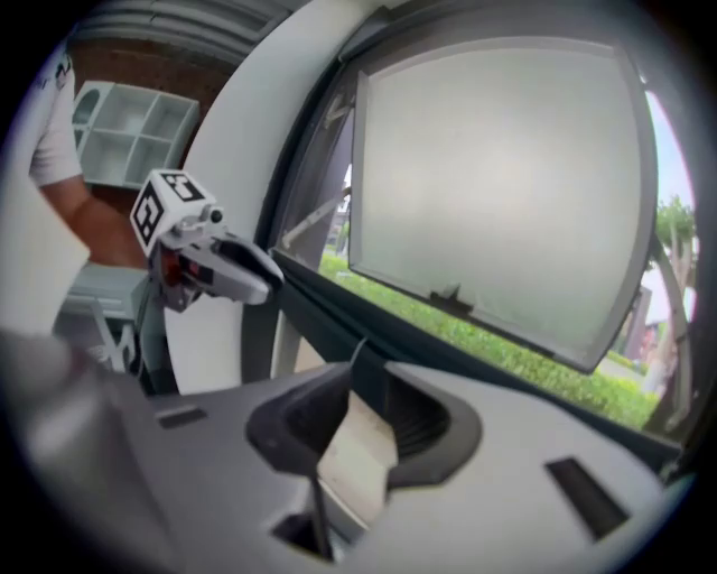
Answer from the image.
Input: Could you work out the distance between the point at (233, 344) and the point at (449, 364) in m? No need to be exact. Leave out the unit.
Output: 0.66
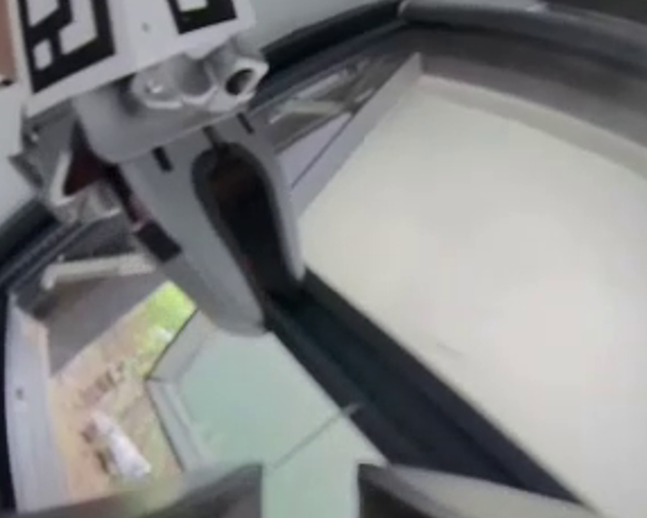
Input: Could you work out the distance between the point at (179, 157) and the point at (492, 150) in m? No need to be exact. Leave out the unit.
Output: 0.47
